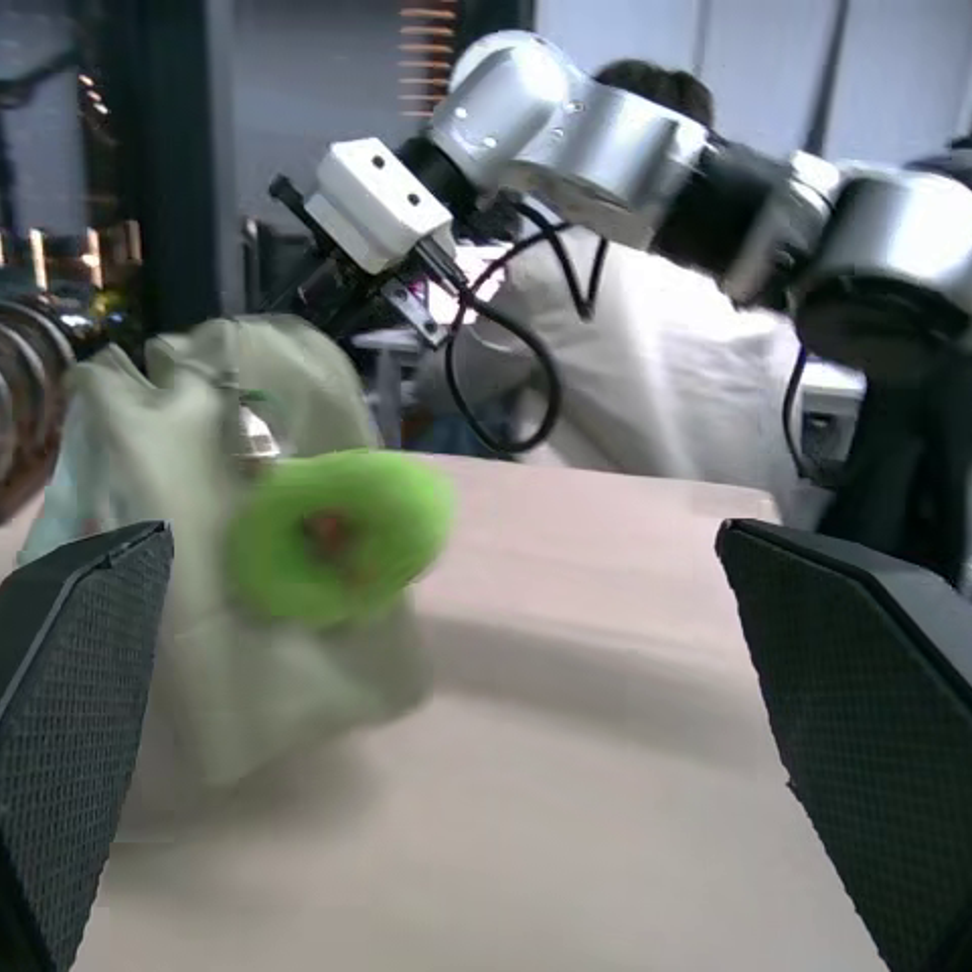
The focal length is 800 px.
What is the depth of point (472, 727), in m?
0.364
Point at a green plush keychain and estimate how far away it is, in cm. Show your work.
Location: (335, 531)
Edge pixels: (227, 538), (444, 538)
Span in pixels = 444 - 227 = 217 px
Actual span ≈ 7.6 cm
Distance = focal length · actual span / span in pixels = 800 · 7.6 / 217 = 28.0 cm
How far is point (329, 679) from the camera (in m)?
0.293
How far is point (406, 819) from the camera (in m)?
0.309
